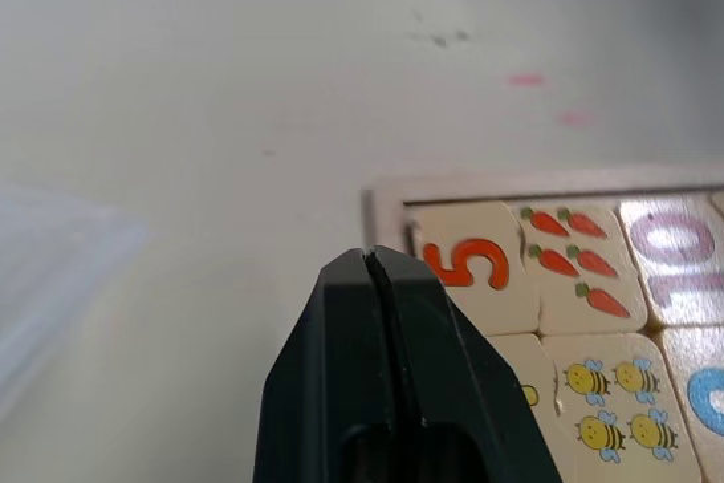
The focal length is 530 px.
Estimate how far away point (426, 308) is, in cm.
7.4
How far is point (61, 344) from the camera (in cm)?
13.4
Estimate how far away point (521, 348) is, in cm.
12.6
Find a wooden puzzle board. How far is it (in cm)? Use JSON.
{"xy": [600, 277], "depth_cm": 13.4}
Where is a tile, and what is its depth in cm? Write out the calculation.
Location: (634, 457)
Opposite edges: (573, 427), (677, 404)
Apparent size = sqrt((677 - 573)**2 + (427 - 404)**2) = 107 px
Physical size ~ 2.5 cm
Depth = focal length * physical size / apparent size = 530 * 2.5 / 107 = 12.4 cm
